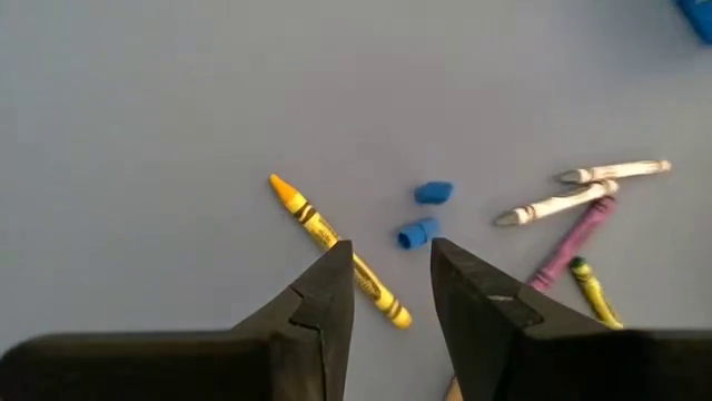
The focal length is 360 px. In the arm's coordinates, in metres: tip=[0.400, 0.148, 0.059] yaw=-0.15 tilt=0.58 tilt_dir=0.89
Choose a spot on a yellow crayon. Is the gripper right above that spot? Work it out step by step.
Yellow crayon: at (297, 205)
Where the gripper would land: (334, 255)
Error right in the image ≈ -0.018 m
Error up in the image ≈ 0.021 m
Image right, in the arm's axes = (cos(yaw), sin(yaw)) = (cos(-0.15), sin(-0.15)) = (0.989, -0.149)
Image up, in the arm's axes = (-sin(yaw), cos(yaw)) = (0.149, 0.989)
Move = error right × image right + error up × image up = -0.018 × (0.989, -0.149) + 0.021 × (0.149, 0.989) = (-0.015, 0.023) m
Goal = tip + move = (0.400, 0.148) + (-0.015, 0.023) = (0.385, 0.171) m
Length of the move = √((-0.015)² + 0.023²) = 0.027 m
Lined up (within 0.02 m)? 0.027 ≥ 0.02, so no
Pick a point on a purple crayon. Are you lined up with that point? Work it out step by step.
Purple crayon: at (602, 207)
Where the gripper would land: (334, 255)
Error right in the image ≈ 0.168 m
Error up in the image ≈ 0.027 m
Image right, in the arm's axes = (cos(yaw), sin(yaw)) = (cos(-0.15), sin(-0.15)) = (0.989, -0.149)
Image up, in the arm's axes = (-sin(yaw), cos(yaw)) = (0.149, 0.989)
Move = error right × image right + error up × image up = 0.168 × (0.989, -0.149) + 0.027 × (0.149, 0.989) = (0.170, 0.002) m
Goal = tip + move = (0.400, 0.148) + (0.170, 0.002) = (0.570, 0.150) m
Length of the move = √(0.170² + 0.002²) = 0.170 m
Lined up (within 0.02 m)? 0.170 ≥ 0.02, so no
